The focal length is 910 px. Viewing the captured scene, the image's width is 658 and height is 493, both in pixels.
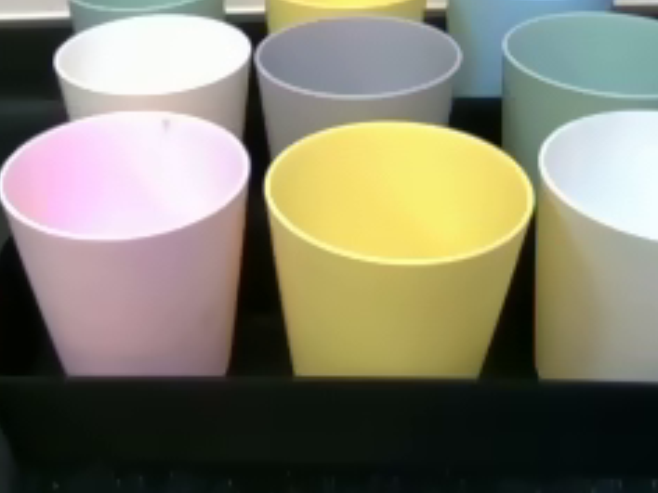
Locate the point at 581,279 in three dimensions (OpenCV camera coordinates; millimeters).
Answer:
(71, 9, 273)

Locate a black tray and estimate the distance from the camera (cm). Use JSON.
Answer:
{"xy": [408, 408], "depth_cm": 26.9}

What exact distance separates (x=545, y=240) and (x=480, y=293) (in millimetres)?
40

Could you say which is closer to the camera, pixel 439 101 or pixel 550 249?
pixel 550 249

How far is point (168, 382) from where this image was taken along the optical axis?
0.261 meters

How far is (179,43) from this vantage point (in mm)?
367

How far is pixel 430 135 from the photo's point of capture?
291 millimetres

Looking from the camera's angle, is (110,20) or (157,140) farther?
(110,20)

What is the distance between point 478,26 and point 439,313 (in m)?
0.210

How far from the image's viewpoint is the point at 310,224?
29.5 cm

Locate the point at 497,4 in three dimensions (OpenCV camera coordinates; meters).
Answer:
(0.074, -0.108, 0.415)

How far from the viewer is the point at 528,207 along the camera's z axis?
0.850 feet

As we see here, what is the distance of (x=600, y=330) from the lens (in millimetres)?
278

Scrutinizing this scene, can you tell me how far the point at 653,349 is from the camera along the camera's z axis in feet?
0.904

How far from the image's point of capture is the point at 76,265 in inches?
9.75

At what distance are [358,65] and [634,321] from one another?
0.545 feet

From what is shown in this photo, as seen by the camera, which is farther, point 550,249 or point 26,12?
point 26,12

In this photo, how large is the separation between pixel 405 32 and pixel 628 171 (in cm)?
11.5
